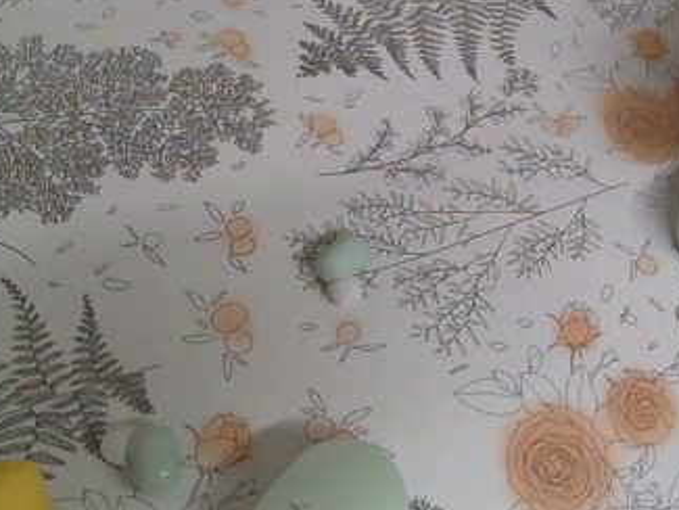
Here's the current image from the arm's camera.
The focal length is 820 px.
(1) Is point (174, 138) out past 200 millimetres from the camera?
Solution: yes
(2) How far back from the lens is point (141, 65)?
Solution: about 351 millimetres
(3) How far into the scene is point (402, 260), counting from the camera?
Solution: about 322 millimetres
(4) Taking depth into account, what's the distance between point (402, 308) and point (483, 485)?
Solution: about 71 millimetres
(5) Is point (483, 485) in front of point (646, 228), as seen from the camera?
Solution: yes
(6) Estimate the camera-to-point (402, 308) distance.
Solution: about 311 millimetres
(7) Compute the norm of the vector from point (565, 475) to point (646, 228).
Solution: about 119 millimetres
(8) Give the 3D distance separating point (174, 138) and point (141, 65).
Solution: about 40 millimetres
